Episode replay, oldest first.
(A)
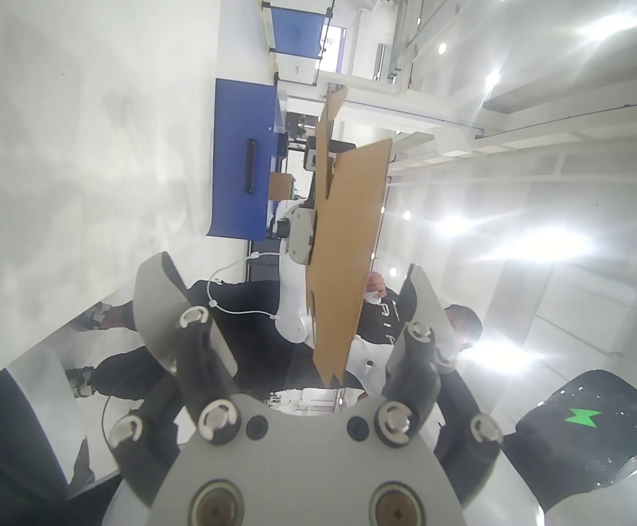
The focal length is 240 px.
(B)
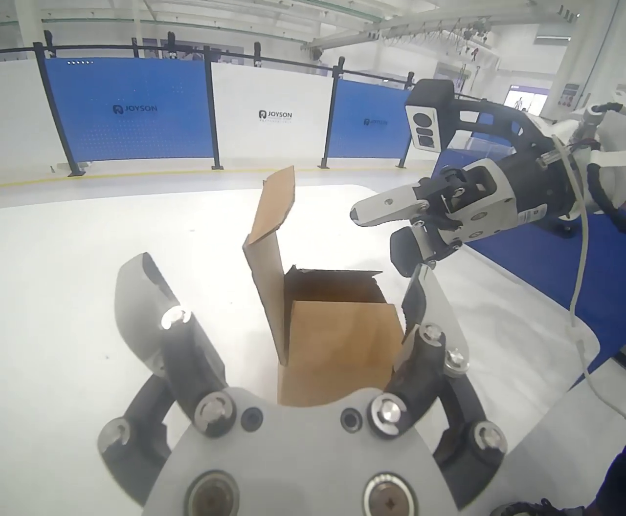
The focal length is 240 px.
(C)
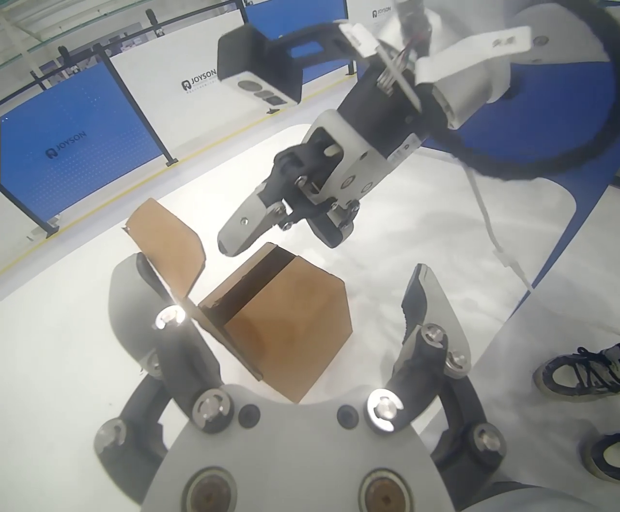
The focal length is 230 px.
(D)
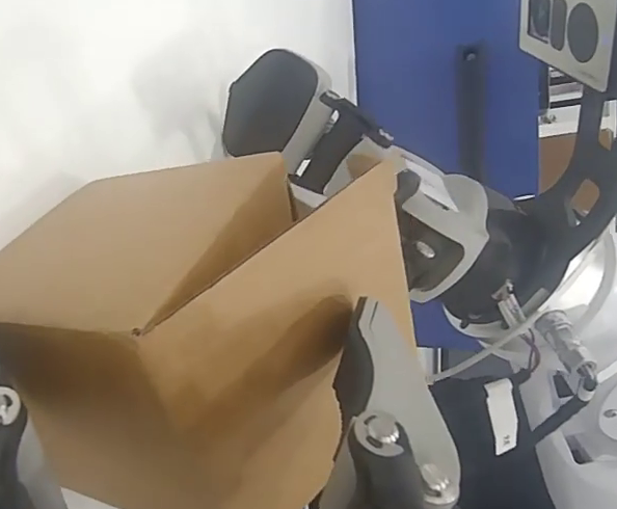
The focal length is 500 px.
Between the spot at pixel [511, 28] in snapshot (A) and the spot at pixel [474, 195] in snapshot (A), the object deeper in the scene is the spot at pixel [474, 195] in snapshot (A).
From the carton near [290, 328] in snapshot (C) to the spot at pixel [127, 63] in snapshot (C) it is 3.2m.
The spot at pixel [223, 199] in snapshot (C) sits 0.4m from the camera.
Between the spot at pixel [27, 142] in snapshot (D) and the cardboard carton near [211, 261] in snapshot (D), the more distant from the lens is the spot at pixel [27, 142] in snapshot (D).
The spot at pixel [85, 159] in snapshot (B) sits 2.4m from the camera.
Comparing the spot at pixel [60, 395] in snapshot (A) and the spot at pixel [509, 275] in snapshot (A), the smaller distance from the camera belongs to the spot at pixel [60, 395] in snapshot (A).
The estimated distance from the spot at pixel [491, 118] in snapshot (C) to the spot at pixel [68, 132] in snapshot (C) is 3.3m.
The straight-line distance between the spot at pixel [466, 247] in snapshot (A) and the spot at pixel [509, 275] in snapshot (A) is 1.1m.
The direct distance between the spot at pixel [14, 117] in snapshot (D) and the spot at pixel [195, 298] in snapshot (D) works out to 0.1m.
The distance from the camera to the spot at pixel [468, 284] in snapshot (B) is 0.3m.
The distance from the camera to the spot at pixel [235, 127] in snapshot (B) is 2.8m.
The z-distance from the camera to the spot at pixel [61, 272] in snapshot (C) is 0.4m.
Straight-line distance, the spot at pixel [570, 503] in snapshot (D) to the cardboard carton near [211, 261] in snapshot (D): 0.3m.
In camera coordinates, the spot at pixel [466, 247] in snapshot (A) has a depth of 5.8m.
